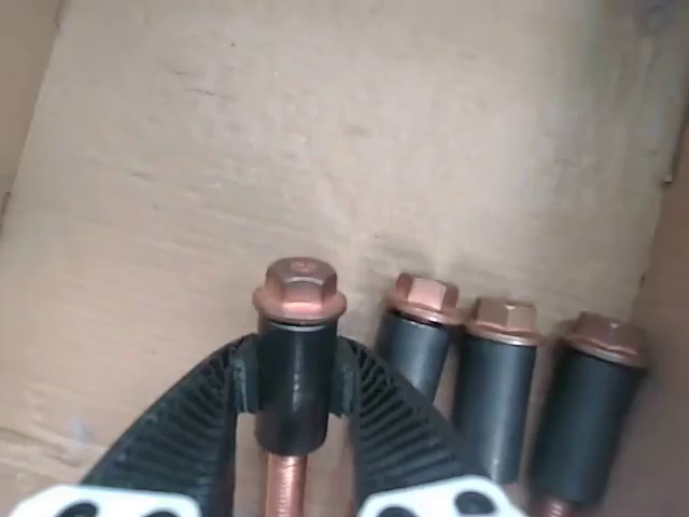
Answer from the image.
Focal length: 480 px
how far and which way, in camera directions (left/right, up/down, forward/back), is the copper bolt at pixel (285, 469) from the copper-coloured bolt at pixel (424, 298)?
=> Left 1.4 in; down 1.6 in; back 0.4 in.
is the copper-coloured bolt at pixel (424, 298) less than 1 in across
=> Yes.
